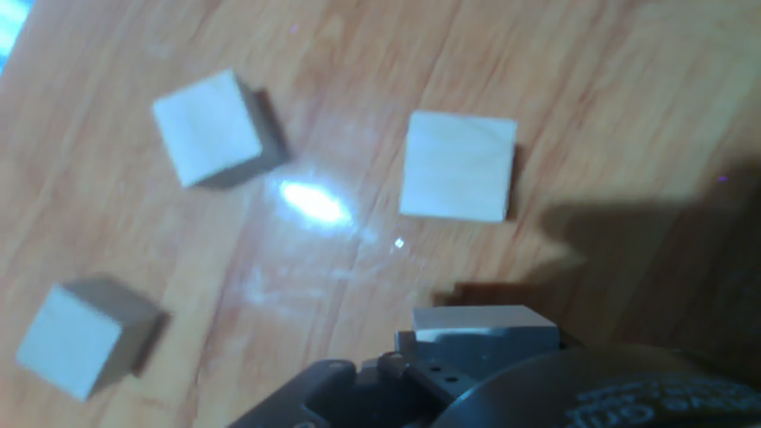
(1) Suppose the cube at (215, 118) stays put and the block at (460, 146) is blown away from it. Would the block at (460, 146) drift to the right in the photo?
Solution: yes
(2) If someone pokes the right side of the block at (460, 146) from the camera's perspective, does it slide farther or closer with respect to the cube at (215, 118)?
Solution: closer
